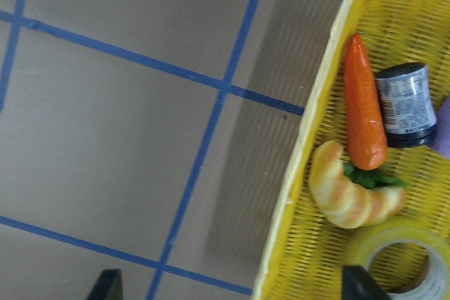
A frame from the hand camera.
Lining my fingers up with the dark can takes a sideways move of 0.189 meters right.
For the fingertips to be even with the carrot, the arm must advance 0.222 meters.
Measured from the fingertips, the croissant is 0.263 meters away.
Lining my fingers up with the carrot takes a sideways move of 0.154 meters right.
